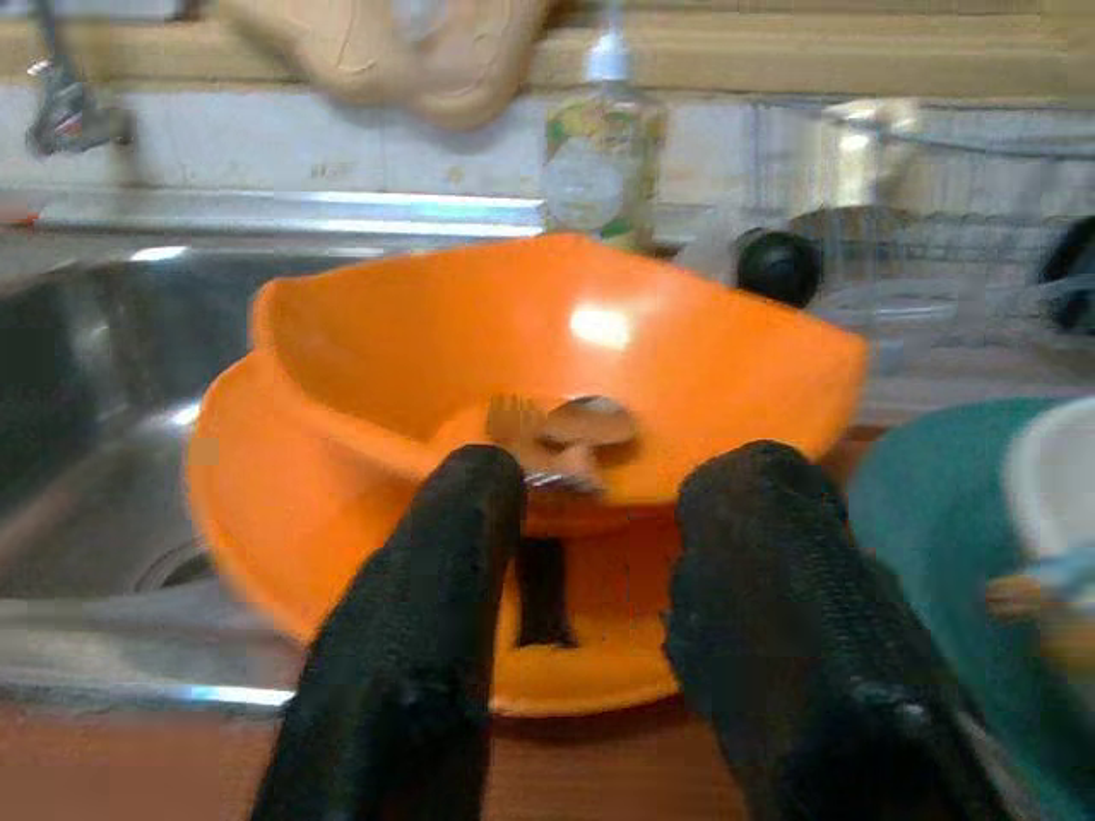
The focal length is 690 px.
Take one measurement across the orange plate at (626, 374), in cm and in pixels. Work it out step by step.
Real size ≈ 18.7 cm
Edge pixels: (253, 327), (856, 403)
Size in pixels = √((856 - 253)² + (403 - 327)²) = 608 px
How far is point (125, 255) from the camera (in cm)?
53.6
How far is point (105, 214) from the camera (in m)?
0.59
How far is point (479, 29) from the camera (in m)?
0.52
